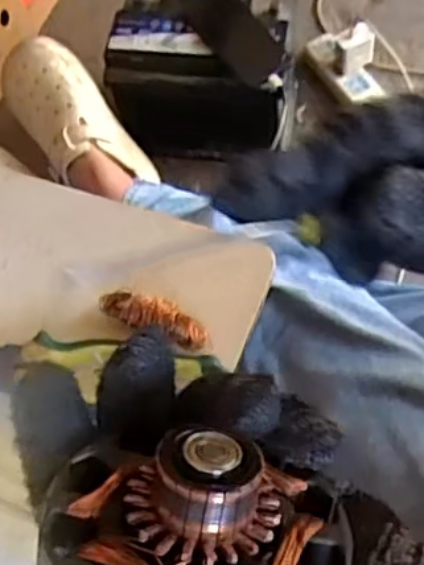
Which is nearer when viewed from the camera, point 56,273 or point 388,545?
point 388,545

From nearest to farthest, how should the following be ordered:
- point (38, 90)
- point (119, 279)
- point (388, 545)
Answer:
point (388, 545) < point (119, 279) < point (38, 90)

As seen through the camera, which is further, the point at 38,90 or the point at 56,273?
the point at 38,90

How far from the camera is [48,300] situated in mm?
541

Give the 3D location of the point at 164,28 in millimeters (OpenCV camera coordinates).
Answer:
(-60, -325, 974)

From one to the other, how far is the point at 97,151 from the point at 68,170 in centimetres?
4.3

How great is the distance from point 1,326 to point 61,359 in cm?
6.1

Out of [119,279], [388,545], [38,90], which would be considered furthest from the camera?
[38,90]

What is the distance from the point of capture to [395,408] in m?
0.517

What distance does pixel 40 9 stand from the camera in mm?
1205

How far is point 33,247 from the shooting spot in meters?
0.562

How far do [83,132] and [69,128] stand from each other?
23mm

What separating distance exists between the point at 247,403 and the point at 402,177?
76mm

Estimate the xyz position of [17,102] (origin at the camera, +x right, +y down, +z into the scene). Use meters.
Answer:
(-0.233, -0.218, 0.937)

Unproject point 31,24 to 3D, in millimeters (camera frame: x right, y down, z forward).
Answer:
(-279, -400, 1196)

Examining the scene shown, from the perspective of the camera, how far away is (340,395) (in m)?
0.526

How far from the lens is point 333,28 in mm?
1186

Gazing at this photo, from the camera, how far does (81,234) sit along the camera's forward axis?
1.817 ft

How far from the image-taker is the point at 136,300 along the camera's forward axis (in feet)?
1.686

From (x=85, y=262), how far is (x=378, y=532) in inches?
13.84

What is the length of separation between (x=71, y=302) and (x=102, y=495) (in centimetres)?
34.5

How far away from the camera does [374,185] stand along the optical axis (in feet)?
0.677
